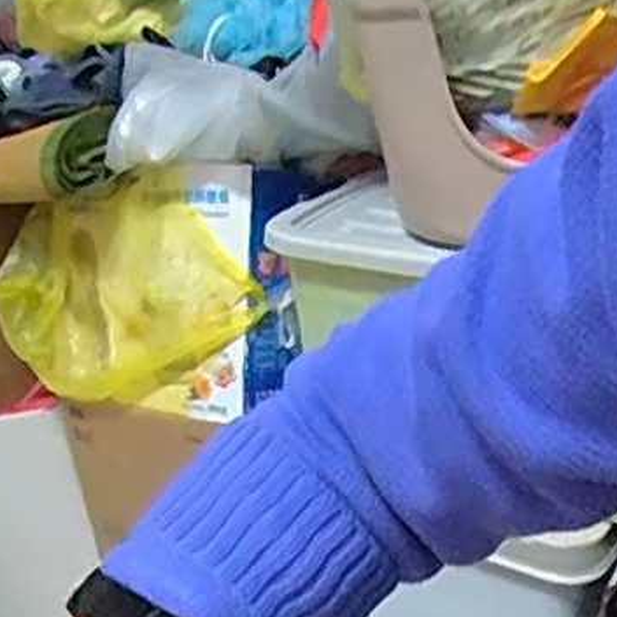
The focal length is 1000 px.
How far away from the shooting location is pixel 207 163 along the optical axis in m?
0.926

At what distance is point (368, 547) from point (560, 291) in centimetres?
14.0

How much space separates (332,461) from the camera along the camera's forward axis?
378 mm

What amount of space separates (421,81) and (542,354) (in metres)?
0.484

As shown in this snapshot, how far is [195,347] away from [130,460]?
10.91 inches

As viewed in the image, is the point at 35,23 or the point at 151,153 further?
the point at 35,23

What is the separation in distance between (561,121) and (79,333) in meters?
0.593

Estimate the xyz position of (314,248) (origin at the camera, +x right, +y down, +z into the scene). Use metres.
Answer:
(0.005, -0.051, 0.840)

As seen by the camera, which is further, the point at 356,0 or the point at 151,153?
the point at 151,153

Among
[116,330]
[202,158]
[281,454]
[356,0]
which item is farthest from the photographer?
[116,330]

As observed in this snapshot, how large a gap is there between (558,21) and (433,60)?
10.1cm

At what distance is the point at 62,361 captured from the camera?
42.50 inches

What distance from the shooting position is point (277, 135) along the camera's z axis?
0.938 m

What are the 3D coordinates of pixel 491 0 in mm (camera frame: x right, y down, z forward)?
(129, -216, 697)

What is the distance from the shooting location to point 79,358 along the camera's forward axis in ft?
3.484

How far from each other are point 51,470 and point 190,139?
636 mm

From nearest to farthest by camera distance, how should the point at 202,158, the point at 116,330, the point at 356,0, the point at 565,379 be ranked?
1. the point at 565,379
2. the point at 356,0
3. the point at 202,158
4. the point at 116,330

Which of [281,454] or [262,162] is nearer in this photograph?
[281,454]

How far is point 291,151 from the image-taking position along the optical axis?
961mm

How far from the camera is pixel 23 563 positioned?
4.579ft

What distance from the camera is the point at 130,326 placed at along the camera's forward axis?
1.017 m

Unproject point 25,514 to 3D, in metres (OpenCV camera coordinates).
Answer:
(-0.382, 0.279, 1.364)

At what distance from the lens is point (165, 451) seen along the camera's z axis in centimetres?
122.5
